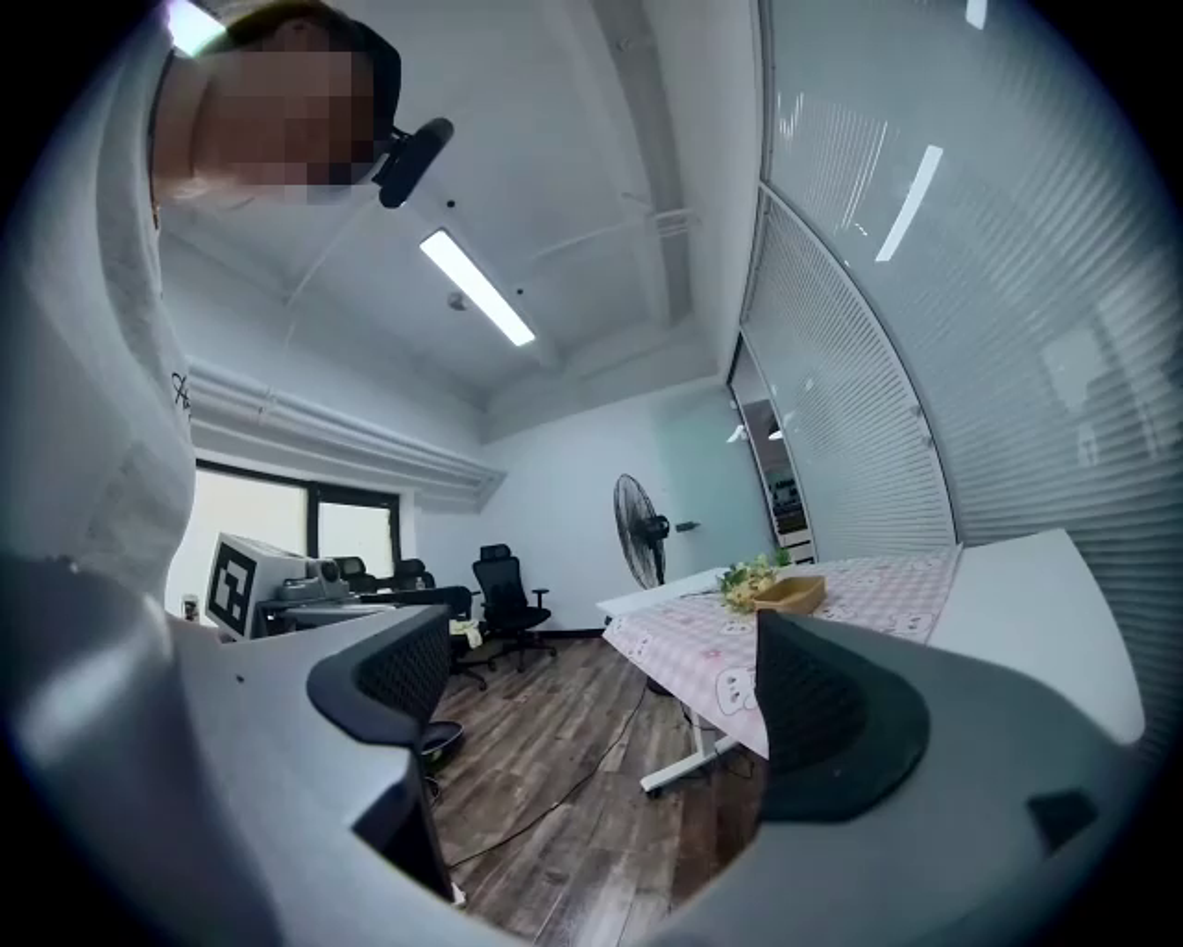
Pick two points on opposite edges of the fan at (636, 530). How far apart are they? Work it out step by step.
Real span ≈ 33.7 cm
Edge pixels: (617, 533), (669, 527)
Span in the image = √((669 - 617)² + (533 - 527)²) = 52 px
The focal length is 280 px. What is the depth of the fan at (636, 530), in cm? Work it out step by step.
Depth = focal length × real span / span in the image = 280 × 33.7 / 52 = 181.5 cm
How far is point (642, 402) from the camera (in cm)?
302.0
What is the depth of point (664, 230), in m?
1.91
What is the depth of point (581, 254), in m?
2.19
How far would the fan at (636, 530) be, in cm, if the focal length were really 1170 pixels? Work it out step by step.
Depth = focal length × real span / span in the image = 1170 × 33.7 / 52 = 758.2 cm
